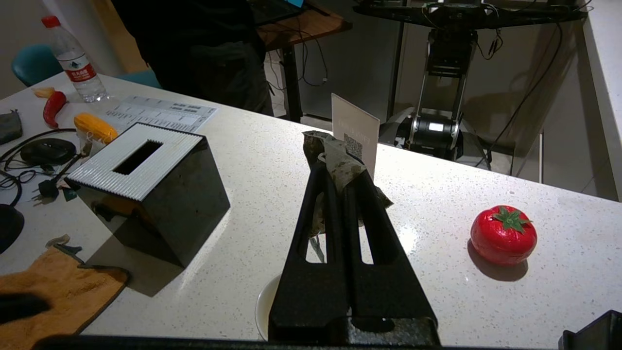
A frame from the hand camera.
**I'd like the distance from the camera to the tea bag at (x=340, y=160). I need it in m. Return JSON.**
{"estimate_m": 0.11}

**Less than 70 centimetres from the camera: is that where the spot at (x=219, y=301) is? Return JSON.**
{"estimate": true}

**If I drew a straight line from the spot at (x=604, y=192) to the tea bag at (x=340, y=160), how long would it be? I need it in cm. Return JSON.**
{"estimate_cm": 78}

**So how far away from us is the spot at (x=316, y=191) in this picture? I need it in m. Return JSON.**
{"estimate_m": 0.11}

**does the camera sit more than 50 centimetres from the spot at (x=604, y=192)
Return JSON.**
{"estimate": true}

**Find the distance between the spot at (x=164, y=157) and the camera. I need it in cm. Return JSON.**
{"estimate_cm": 42}

